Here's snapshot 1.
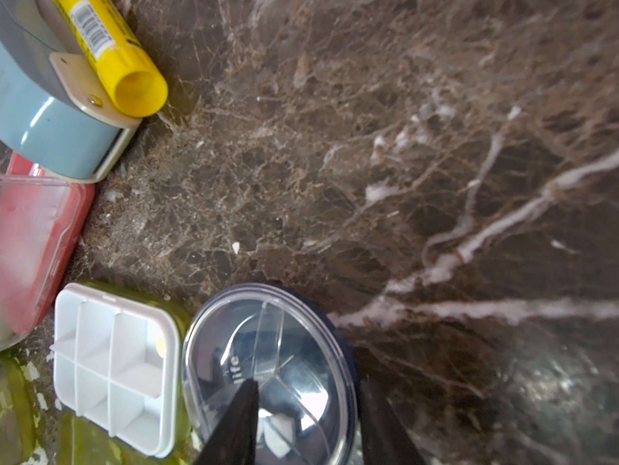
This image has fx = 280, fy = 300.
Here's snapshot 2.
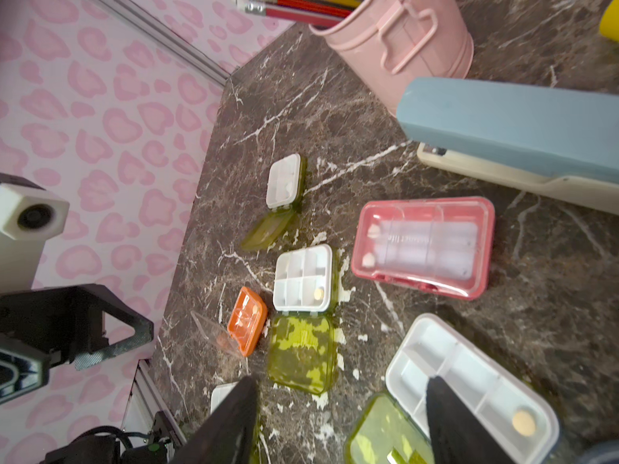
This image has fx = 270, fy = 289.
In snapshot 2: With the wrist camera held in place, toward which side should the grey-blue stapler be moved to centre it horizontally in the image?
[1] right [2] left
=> [2]
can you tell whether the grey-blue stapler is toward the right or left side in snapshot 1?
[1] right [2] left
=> [2]
